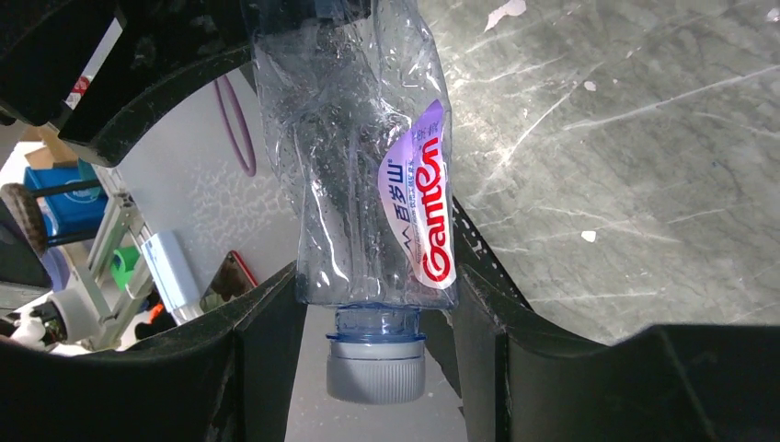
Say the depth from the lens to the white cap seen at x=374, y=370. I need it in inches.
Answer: 4.6 inches
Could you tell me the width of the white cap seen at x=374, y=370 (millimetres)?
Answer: 17 millimetres
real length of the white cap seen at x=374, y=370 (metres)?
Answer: 0.030 metres
